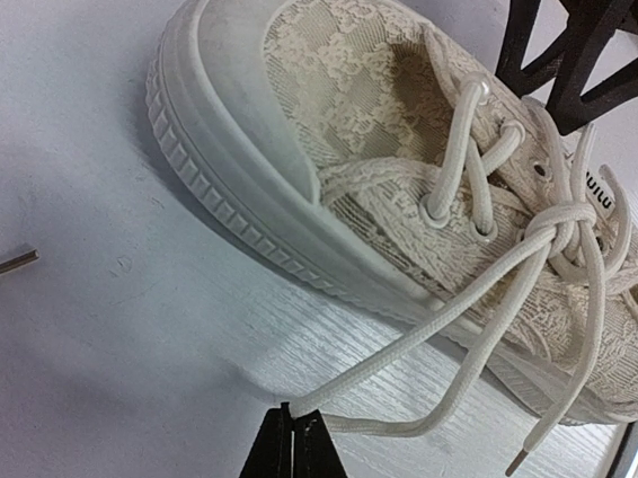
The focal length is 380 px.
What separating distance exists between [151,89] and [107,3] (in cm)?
7.6

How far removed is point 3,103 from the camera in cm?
10.7

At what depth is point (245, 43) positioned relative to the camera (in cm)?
8.3

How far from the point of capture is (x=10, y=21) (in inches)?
4.34

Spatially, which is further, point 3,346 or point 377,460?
point 377,460

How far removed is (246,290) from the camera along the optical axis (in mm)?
124

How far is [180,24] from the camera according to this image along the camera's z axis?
0.09 m

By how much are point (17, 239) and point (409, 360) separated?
0.15 meters

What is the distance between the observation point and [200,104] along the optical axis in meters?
0.09

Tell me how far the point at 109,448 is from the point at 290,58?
0.433 ft

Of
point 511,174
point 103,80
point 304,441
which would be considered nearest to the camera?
point 304,441

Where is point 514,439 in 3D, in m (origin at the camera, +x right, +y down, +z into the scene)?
(0.090, 0.092, 0.144)

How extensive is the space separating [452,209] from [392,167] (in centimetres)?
1.8

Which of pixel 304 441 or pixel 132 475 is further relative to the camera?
pixel 132 475

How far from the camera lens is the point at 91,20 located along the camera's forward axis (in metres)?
0.12

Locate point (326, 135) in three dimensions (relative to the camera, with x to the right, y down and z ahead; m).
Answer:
(0.002, -0.027, 0.100)

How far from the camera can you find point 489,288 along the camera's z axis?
9.1 centimetres

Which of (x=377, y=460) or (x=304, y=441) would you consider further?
(x=377, y=460)

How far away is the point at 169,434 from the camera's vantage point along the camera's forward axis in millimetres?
108

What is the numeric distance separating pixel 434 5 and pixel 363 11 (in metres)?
0.11

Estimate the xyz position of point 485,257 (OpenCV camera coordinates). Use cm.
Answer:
(4.2, 0.5, 9.0)

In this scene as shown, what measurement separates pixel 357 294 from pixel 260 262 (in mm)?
36

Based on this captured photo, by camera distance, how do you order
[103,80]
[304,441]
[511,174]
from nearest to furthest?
[304,441]
[511,174]
[103,80]
